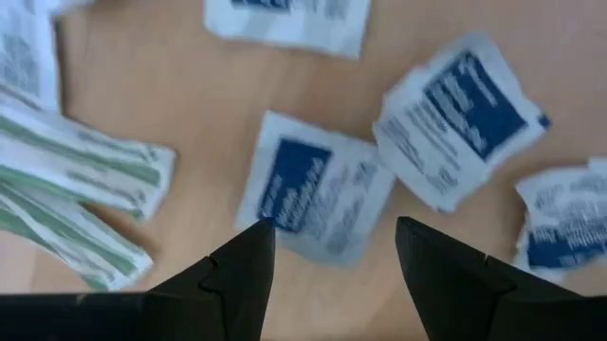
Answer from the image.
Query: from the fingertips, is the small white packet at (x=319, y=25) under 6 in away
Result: yes
